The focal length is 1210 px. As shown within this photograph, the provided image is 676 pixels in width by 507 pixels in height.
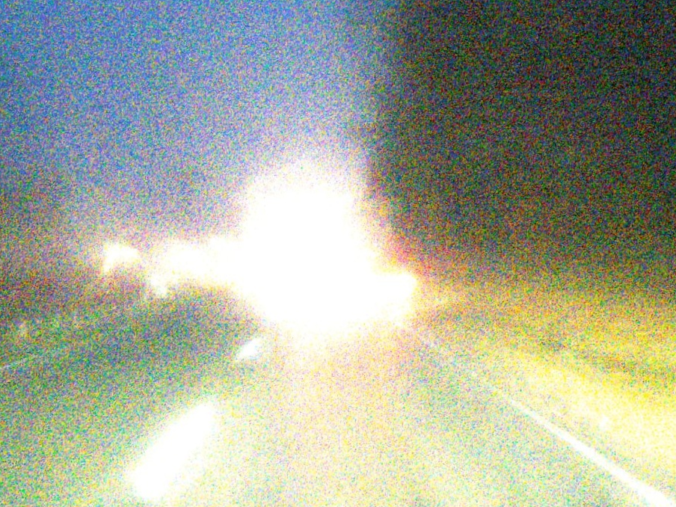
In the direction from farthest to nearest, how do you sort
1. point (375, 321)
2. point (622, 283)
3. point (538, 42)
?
point (538, 42) > point (375, 321) > point (622, 283)

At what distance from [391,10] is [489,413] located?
99.4 ft

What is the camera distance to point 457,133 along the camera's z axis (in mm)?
47653

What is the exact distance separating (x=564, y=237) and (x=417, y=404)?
2685cm

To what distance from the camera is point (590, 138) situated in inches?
1175

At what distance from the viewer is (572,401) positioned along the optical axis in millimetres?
13122

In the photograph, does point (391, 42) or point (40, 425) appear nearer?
point (40, 425)

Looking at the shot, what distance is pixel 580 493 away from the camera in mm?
8226

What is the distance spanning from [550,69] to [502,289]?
19.8 feet

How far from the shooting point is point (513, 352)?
1768 cm

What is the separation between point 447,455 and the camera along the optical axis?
9.82m

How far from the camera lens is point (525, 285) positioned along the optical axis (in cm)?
3300

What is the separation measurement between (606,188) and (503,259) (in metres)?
20.3

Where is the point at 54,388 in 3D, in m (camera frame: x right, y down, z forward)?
(-3.60, 1.64, 15.40)

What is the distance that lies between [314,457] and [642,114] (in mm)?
17836

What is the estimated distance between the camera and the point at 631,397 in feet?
39.7

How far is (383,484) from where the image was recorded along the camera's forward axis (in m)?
8.62

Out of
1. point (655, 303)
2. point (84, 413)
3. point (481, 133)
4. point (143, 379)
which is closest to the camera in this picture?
point (84, 413)

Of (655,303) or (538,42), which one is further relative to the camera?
(538,42)

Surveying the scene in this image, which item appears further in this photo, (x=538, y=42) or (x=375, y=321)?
(x=538, y=42)

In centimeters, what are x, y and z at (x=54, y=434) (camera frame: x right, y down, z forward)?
(-261, 159, 1115)

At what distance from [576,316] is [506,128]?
23.4m

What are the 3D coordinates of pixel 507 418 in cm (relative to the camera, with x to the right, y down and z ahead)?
(176, 163, 1249)
